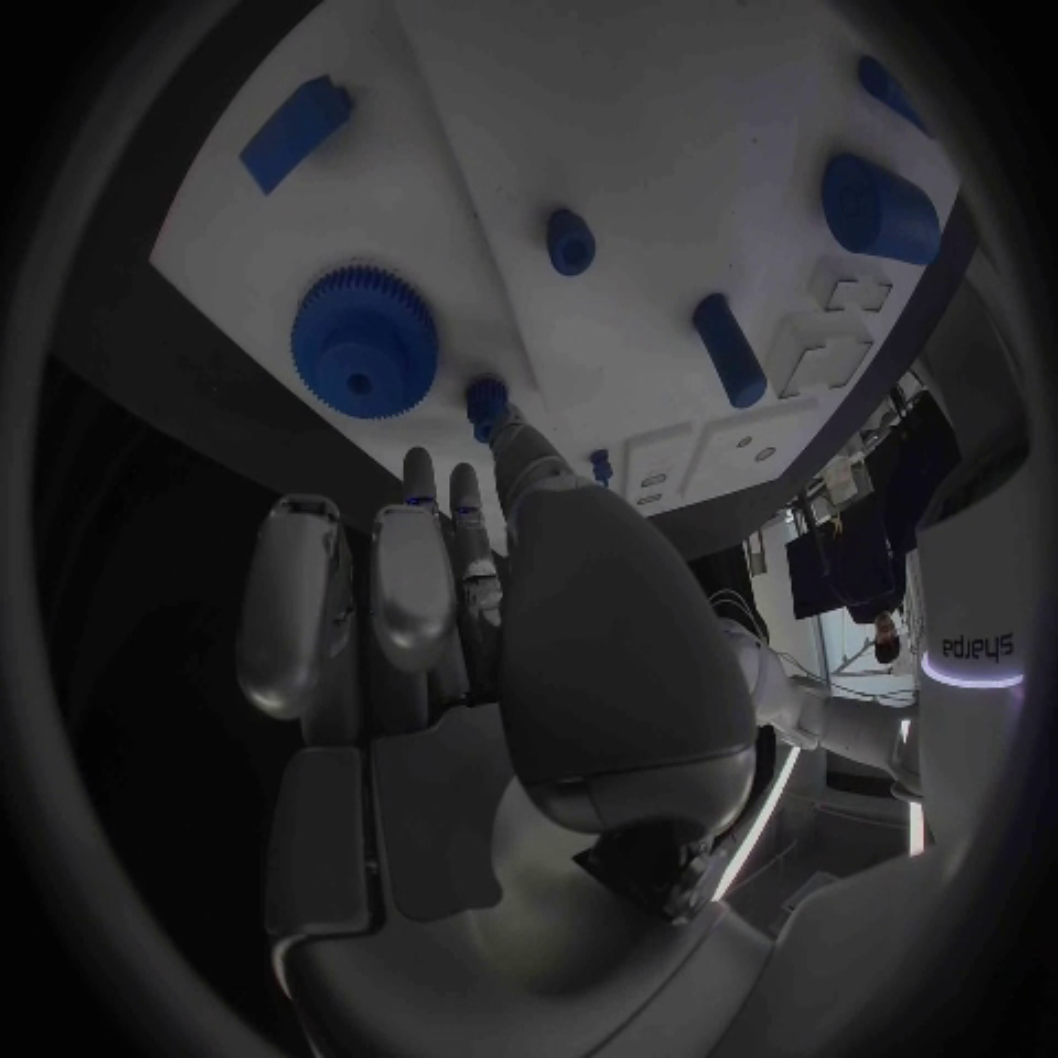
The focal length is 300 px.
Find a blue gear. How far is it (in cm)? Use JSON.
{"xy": [362, 336], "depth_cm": 8.8}
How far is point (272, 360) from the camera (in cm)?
9.9
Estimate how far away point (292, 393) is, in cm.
12.5
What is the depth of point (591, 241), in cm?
6.6
